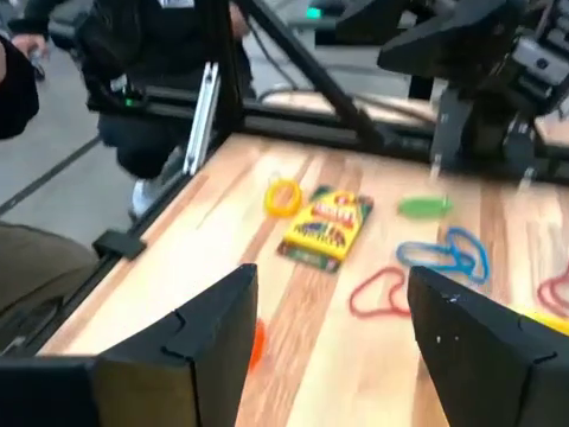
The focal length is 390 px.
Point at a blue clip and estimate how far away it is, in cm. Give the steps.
Position in the image: (461, 266)
Opposite edges: (412, 241), (488, 261)
Apparent size = √((488 − 412)² + (261 − 241)²) = 79 px
True size ≈ 7.7 cm
Depth = focal length × true size ÷ apparent size = 390 × 7.7 ÷ 79 = 38.0 cm
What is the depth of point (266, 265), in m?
0.41
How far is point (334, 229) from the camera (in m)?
0.42
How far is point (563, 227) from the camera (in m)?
0.43
